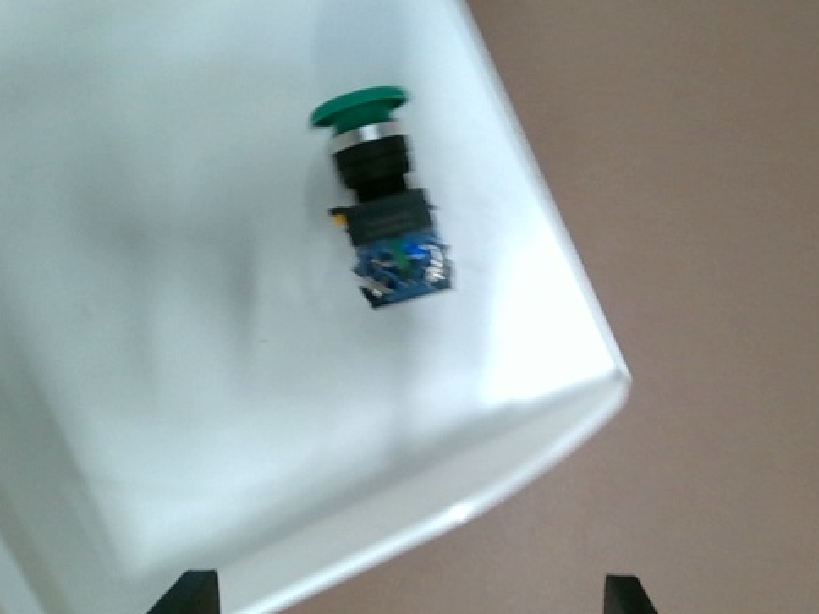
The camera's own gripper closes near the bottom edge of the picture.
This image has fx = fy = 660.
Give the straight-line distance between the green cap located at (368, 105) and the tool tip. Give it in mm.
Answer: 174 mm
